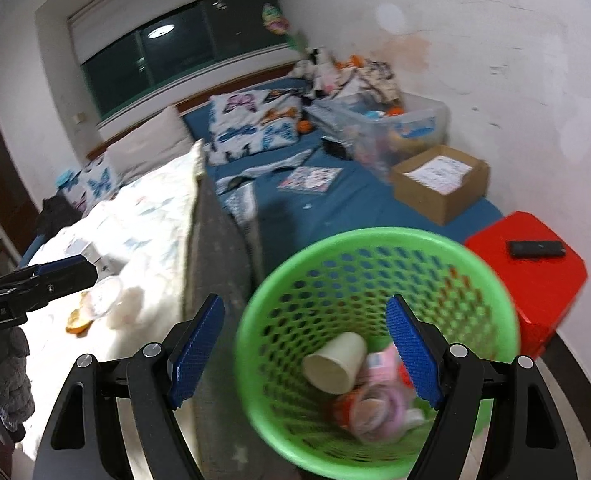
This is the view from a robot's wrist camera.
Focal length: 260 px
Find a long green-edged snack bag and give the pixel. No long green-edged snack bag in view, so I can't say.
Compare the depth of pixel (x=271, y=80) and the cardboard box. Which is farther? I think pixel (x=271, y=80).
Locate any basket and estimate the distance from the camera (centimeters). (x=378, y=337), 41 cm
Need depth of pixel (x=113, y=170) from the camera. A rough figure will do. The camera is 142 cm from pixel (x=113, y=170).
